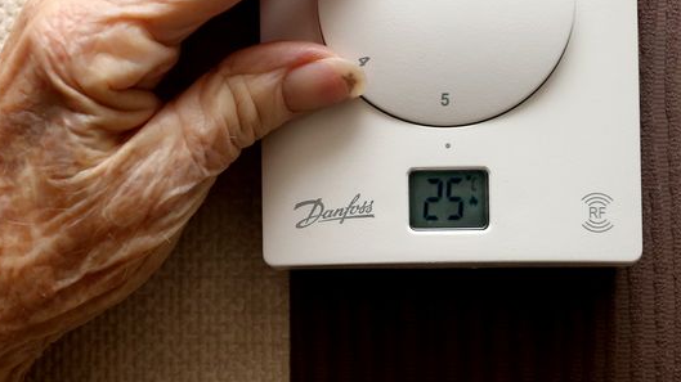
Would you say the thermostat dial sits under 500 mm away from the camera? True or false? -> true
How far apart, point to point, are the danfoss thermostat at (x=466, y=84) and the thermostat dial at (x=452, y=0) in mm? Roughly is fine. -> 19
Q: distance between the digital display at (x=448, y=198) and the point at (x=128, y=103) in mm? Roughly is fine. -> 75
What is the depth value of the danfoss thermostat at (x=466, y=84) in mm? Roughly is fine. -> 330
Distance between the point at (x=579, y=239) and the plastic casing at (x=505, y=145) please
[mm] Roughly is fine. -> 27
